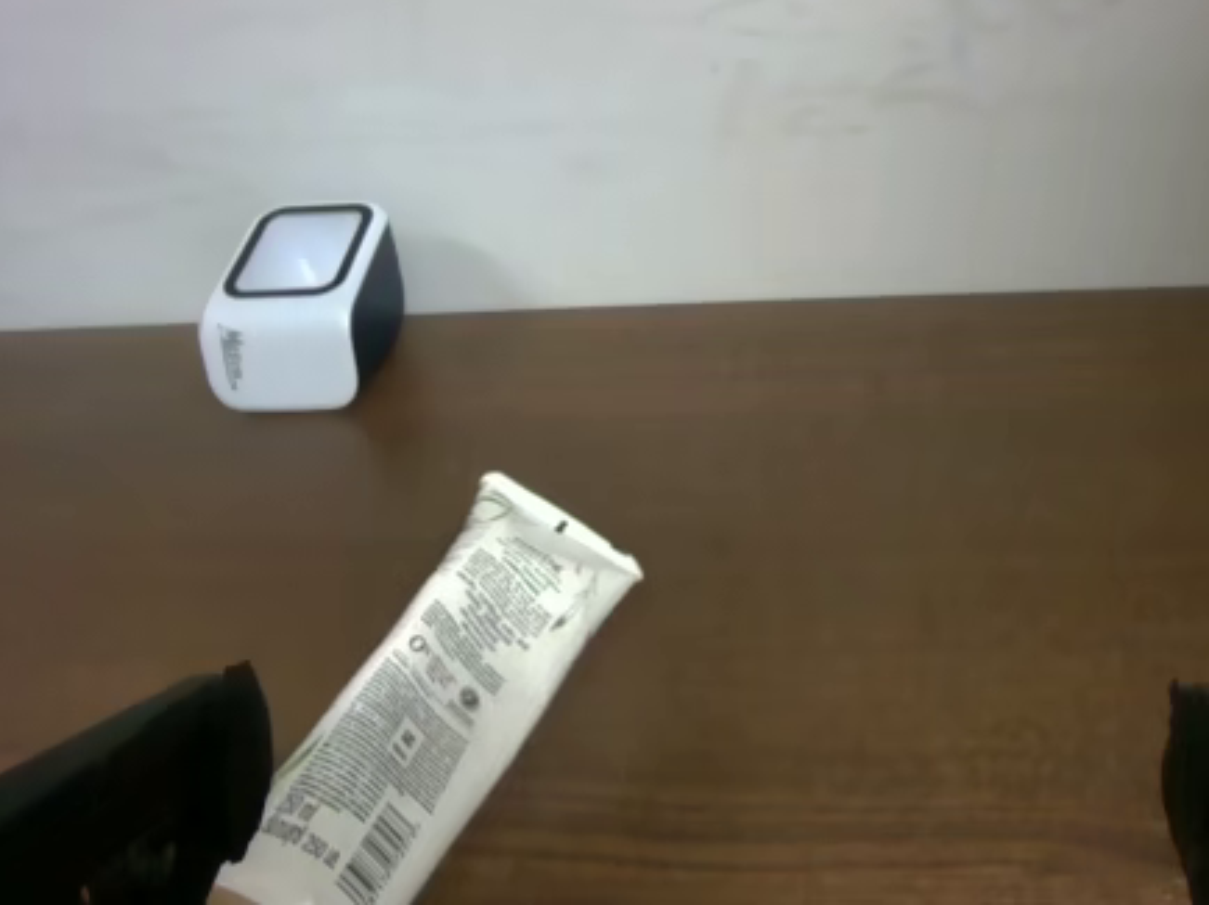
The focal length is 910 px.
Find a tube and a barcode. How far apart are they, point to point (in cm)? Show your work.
Tube: pixel (396, 767), depth: about 25.5 cm
Barcode: pixel (383, 847), depth: about 24.1 cm
Offset in the image plane: about 1.6 cm
Depth offset = 25.5 - 24.1 = 1.4 cm
Total distance = sqrt(offset in the image plane^2 + depth offset^2) = sqrt(1.6^2 + 1.4^2) = 2.1 cm
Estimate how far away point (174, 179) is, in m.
0.61
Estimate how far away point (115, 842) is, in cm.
7.4
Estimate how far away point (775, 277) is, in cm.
62.8
